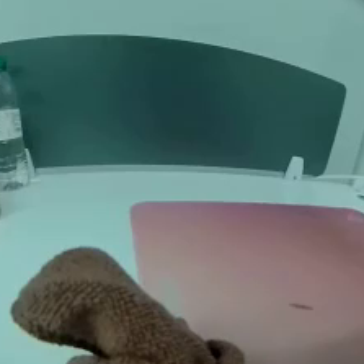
Query: How far into the scene is the cloth at [138, 359], counting from the camera? Answer in a sentence.
Result: The cloth at [138, 359] lies at roughly 5.0 cm from the camera.
Query: Distance, pixel [151, 330] to the cloth at [138, 359]? Answer in a sentence.
Result: Going straight from pixel [151, 330] to the cloth at [138, 359] covers 0.9 cm.
Query: Give the depth of pixel [151, 330] relative to the camera. Tell me briefly.
Result: The scene depth at pixel [151, 330] is 5.7 cm.
Query: From pixel [288, 85], how far is pixel [77, 315]? Answer in a sentence.
Result: Measured point to point, pixel [288, 85] and pixel [77, 315] are 59.5 cm apart.
